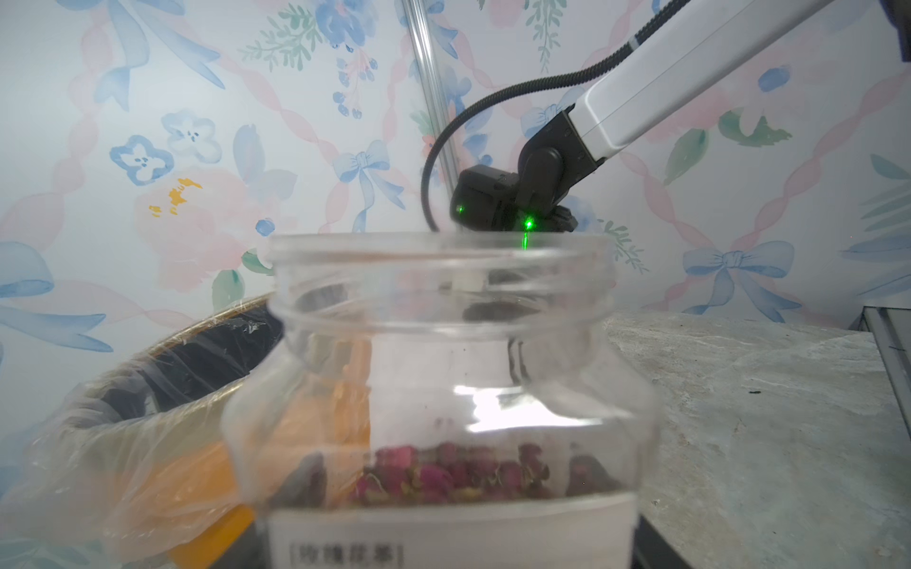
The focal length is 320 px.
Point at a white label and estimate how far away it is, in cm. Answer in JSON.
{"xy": [577, 534], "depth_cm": 5.4}
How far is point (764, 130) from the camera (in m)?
0.466
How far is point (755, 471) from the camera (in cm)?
32.6
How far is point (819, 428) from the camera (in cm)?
34.6
